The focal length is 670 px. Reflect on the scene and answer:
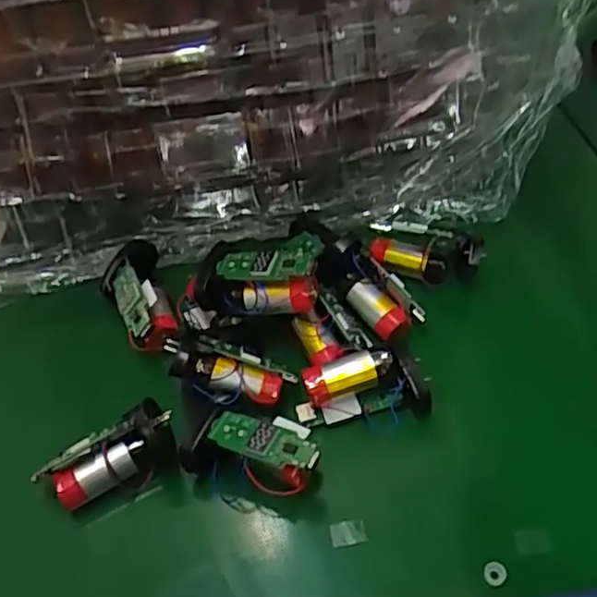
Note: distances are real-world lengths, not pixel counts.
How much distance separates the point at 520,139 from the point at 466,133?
0.099 feet

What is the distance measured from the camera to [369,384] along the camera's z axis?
26.7 cm

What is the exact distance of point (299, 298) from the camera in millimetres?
272

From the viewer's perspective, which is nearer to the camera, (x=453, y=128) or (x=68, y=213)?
(x=453, y=128)

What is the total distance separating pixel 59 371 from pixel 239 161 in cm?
16.2

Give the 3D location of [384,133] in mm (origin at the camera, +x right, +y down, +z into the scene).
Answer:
(40, -75, 304)

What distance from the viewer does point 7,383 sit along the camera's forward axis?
0.37 m

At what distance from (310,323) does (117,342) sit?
14.0 centimetres

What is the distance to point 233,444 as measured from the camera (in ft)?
0.81

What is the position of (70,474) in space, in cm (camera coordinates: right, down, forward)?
(-8.4, 6.5, 24.9)

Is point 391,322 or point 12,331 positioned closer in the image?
point 391,322

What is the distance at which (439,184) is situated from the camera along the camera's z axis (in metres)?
0.33

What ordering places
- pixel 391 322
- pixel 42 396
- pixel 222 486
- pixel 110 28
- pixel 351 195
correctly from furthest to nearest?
pixel 42 396 → pixel 351 195 → pixel 391 322 → pixel 222 486 → pixel 110 28

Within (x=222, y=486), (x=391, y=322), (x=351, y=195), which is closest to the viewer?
(x=222, y=486)

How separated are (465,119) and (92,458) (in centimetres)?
21.6

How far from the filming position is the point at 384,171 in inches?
12.64

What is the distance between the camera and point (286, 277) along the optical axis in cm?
27.0

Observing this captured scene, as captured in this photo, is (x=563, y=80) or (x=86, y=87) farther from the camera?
(x=563, y=80)

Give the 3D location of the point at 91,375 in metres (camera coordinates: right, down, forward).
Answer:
(-0.117, 0.044, 0.381)

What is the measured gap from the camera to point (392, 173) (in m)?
0.32

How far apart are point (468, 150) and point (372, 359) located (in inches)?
4.78

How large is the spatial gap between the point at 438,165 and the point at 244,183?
0.312ft

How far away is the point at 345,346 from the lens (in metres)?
0.28
